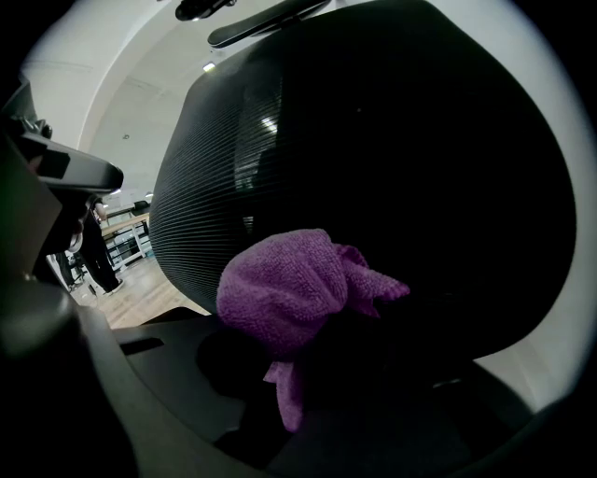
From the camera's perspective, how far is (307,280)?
0.253 ft

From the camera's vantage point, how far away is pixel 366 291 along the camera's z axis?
86 mm

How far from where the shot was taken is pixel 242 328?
65 millimetres

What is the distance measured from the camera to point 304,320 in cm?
7.3

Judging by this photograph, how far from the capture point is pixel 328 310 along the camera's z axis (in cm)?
7.5

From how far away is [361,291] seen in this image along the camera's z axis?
0.286 ft

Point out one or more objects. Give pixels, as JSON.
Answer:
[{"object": "purple cloth", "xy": [285, 293]}]

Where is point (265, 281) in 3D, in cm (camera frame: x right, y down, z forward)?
(-1.8, 2.7, 7.9)

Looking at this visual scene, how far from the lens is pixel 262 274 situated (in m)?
0.079

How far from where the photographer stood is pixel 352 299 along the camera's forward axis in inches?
3.51
